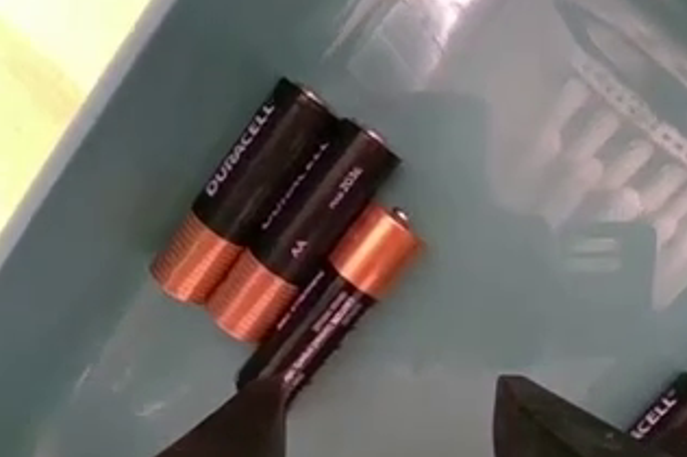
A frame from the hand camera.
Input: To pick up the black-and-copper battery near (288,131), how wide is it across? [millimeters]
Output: Just about 13 mm.
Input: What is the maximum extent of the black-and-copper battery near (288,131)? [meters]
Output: I'd put the black-and-copper battery near (288,131) at 0.049 m.
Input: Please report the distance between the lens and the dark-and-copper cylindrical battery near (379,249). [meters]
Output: Somewhere near 0.139 m.
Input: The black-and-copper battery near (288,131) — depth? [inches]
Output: That's 5.4 in.
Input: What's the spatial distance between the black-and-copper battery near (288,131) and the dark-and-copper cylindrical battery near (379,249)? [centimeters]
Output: Close to 2.9 cm.
